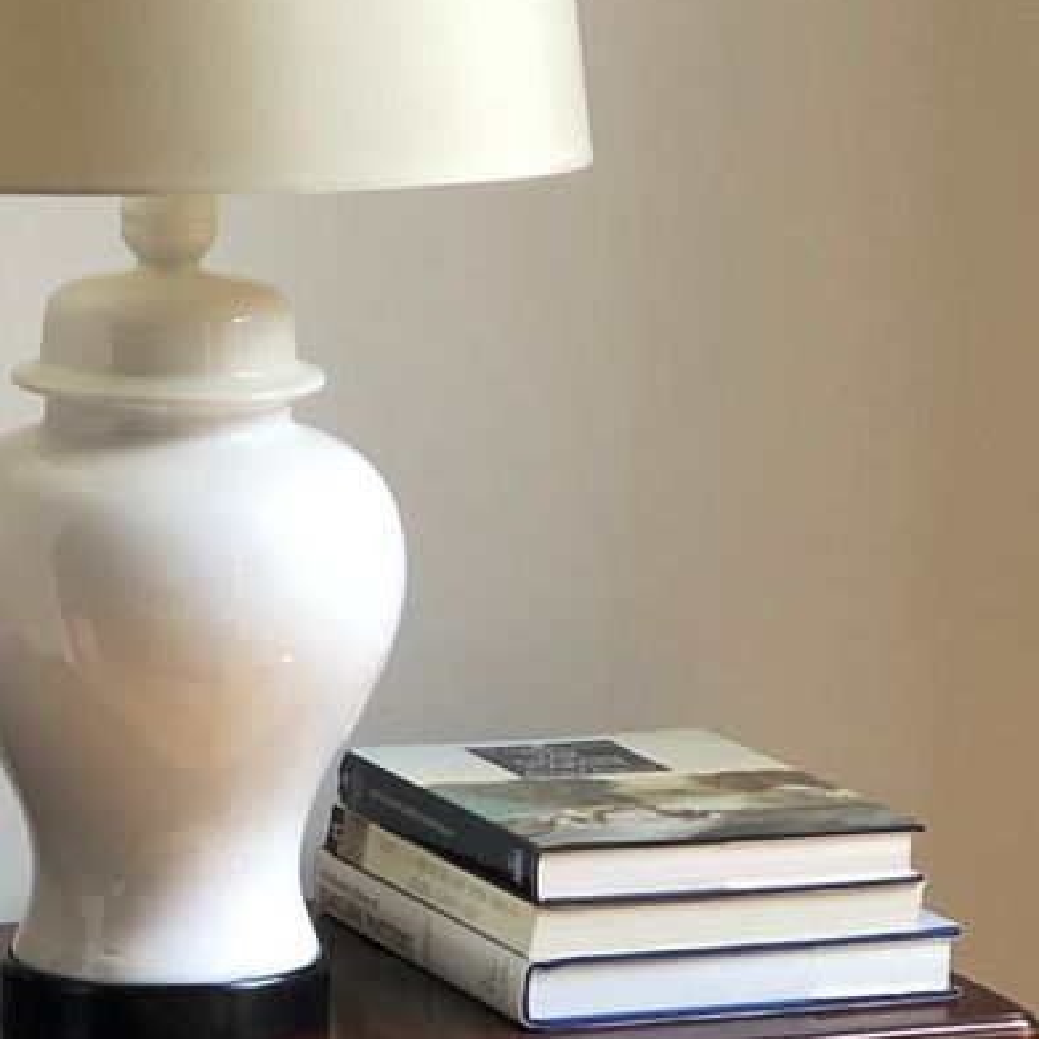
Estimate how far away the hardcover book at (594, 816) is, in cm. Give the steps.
Endpoints: (338, 769), (919, 835)
True size ≈ 28.6 cm
Size in pixels = √((919 − 338)² + (835 − 769)²) = 585 px
Focal length ≈ 3400 px
Depth = focal length × true size / size in pixels = 3400 × 28.6 / 585 = 166.2 cm
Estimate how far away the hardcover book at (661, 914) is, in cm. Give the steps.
Endpoints: (330, 854), (921, 918)
True size ≈ 28.4 cm
Size in pixels = √((921 − 330)² + (918 − 854)²) = 594 px
Depth = focal length × true size / size in pixels = 3400 × 28.4 / 594 = 162.6 cm
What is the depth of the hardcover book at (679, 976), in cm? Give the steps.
Endpoints: (331, 919), (950, 980)
True size ≈ 29.8 cm
Size in pixels = √((950 − 331)² + (980 − 919)²) = 622 px
Depth = focal length × true size / size in pixels = 3400 × 29.8 / 622 = 162.9 cm
